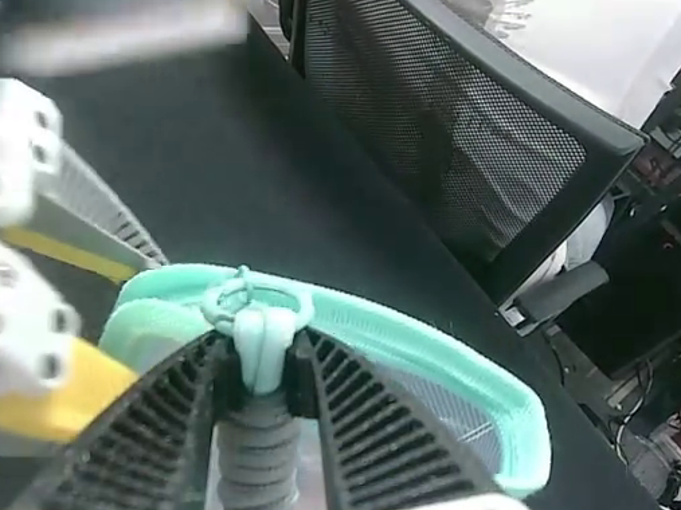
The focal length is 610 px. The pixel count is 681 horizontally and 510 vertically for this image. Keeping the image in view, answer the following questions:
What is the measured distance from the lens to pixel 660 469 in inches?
53.42

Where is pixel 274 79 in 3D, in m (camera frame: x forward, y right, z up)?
(0.616, -0.067, 0.179)

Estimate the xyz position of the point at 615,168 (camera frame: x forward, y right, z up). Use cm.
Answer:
(49.3, 21.6, 6.8)

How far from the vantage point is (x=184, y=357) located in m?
0.114

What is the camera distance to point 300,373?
0.393ft

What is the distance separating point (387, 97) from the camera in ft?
2.186

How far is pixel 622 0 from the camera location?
1.838 feet

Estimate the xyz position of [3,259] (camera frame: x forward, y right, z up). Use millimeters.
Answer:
(119, -68, -1)

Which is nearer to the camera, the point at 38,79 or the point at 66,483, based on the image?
the point at 66,483

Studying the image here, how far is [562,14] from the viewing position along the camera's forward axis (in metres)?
0.576

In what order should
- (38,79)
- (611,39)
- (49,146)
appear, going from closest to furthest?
(49,146), (38,79), (611,39)

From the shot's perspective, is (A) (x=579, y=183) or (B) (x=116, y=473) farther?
(A) (x=579, y=183)

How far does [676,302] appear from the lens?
3.753 feet

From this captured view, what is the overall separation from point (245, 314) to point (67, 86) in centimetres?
43.2

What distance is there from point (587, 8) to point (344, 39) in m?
0.250

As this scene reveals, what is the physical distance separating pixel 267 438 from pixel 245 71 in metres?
0.529

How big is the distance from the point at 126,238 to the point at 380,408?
0.126 metres

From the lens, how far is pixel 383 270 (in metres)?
0.510

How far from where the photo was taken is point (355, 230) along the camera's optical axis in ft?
1.724

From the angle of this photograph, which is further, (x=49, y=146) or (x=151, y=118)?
(x=151, y=118)

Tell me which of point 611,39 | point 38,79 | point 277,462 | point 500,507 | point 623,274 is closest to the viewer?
point 500,507

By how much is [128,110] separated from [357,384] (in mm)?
447

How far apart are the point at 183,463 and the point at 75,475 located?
15 mm
